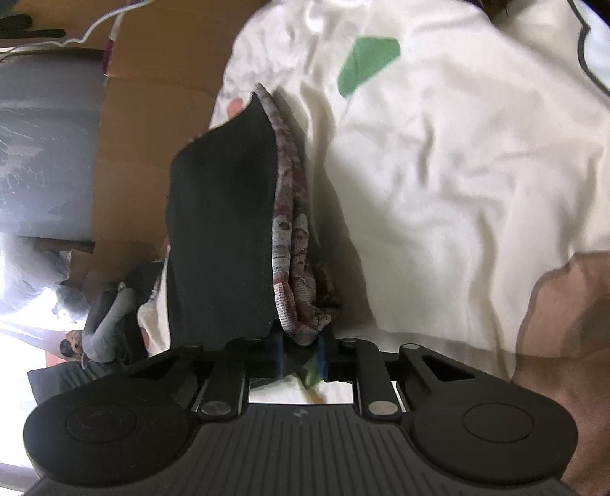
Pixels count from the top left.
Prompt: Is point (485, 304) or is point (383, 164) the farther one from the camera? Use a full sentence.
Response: Between point (485, 304) and point (383, 164), the greater distance from the camera belongs to point (383, 164).

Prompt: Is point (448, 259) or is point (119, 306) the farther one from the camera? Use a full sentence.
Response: Between point (448, 259) and point (119, 306), the greater distance from the camera belongs to point (119, 306).

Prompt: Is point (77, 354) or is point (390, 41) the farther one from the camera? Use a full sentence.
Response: Between point (77, 354) and point (390, 41), the greater distance from the camera belongs to point (77, 354).

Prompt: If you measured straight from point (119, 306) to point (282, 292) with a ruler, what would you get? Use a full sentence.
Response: The real-world distance between point (119, 306) and point (282, 292) is approximately 767 millimeters.

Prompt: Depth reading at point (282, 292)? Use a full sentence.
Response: The camera sees point (282, 292) at a depth of 120 millimeters.

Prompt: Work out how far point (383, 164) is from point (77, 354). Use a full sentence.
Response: Measured point to point, point (383, 164) and point (77, 354) are 1061 millimeters apart.

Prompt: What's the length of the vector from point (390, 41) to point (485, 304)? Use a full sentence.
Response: distance from point (390, 41) to point (485, 304) is roughly 155 millimeters

